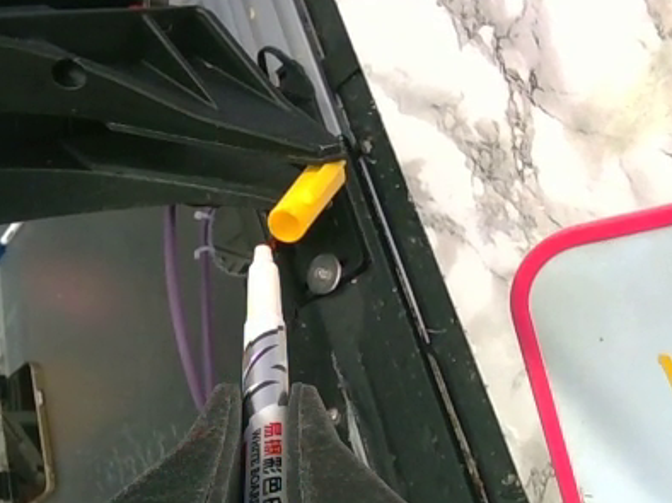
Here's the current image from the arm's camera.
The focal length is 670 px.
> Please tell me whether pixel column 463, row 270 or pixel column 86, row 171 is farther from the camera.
pixel column 463, row 270
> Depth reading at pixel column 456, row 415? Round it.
roughly 41 centimetres
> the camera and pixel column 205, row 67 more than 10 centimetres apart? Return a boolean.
true
